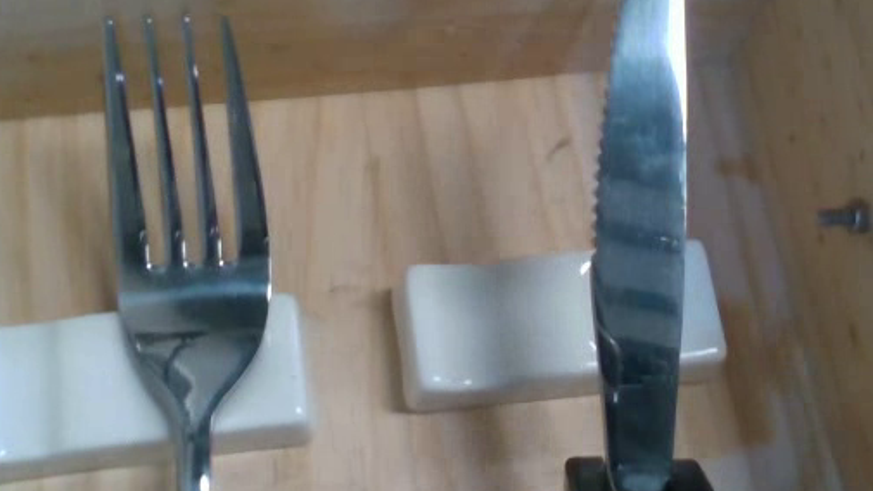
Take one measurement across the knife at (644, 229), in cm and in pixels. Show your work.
Physical size ≈ 1.4 cm
Opposite edges: (594, 228), (684, 230)
Apparent size = sqrt((684 - 594)^2 + (230 - 228)^2) = 90 px
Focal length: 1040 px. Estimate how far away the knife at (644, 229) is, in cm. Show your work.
Depth = focal length * physical size / apparent size = 1040 * 1.4 / 90 = 16.2 cm
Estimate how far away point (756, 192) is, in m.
0.278
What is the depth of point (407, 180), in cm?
27.1
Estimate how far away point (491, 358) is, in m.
0.242
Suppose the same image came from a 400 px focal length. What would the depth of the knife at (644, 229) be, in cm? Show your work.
Depth = focal length * physical size / apparent size = 400 * 1.4 / 90 = 6.2 cm
